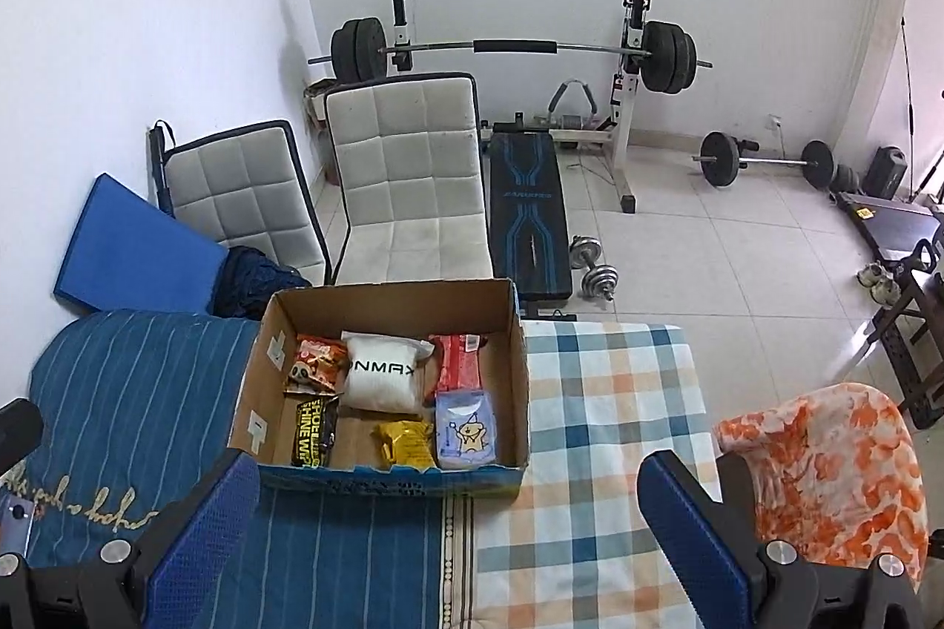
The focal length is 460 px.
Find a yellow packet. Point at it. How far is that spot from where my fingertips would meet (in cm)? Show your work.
Where the fingertips would meet: pixel (456, 444), depth ≈ 12.9 cm
Yellow packet: pixel (403, 439), depth ≈ 57.2 cm
Forward = object depth - fingertip depth = 57.2 - 12.9 = 44.3 cm
Right of the fingertips ≈ -6.4 cm
Down from the fingertips ≈ 11.9 cm
Straight-line distance = √(forward² + right² + down²) = √(44.3² + (-6.4)² + 11.9²) = 46.3 cm
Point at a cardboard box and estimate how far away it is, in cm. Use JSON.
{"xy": [423, 308], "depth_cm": 67.9}
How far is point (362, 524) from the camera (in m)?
0.557
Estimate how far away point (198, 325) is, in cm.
77.1
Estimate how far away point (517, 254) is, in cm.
180.0
